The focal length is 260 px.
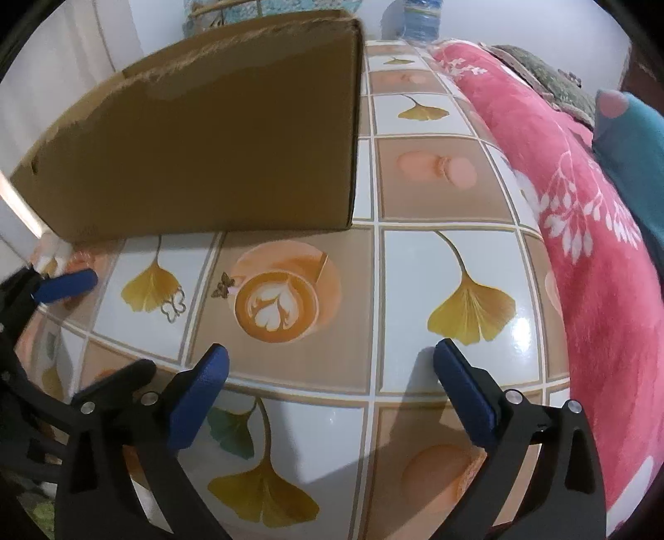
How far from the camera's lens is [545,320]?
103mm

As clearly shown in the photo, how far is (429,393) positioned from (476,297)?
0.055 metres

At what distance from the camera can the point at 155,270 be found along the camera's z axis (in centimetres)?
14.1

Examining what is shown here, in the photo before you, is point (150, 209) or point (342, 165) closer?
point (342, 165)

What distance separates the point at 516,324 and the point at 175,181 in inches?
7.63

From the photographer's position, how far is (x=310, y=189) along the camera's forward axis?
120 mm

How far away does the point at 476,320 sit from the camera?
0.113 m

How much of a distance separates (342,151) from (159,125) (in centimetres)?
8.2

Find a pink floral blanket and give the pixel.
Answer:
(581, 207)

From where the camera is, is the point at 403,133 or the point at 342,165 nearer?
the point at 342,165

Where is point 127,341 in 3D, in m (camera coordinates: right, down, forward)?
(-0.126, 0.042, 0.118)

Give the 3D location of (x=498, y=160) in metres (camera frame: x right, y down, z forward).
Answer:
(0.141, -0.095, 0.162)

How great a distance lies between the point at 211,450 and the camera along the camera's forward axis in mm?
92

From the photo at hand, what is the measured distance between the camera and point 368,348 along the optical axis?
4.56 inches

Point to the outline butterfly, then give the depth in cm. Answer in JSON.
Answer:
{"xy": [174, 306], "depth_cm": 12.9}

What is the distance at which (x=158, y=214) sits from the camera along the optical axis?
5.22 inches

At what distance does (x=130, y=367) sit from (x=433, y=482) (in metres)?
0.157

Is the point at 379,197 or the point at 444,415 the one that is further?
the point at 379,197

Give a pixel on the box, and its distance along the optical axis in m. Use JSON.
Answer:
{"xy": [207, 137], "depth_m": 0.088}

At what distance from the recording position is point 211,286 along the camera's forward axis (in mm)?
135
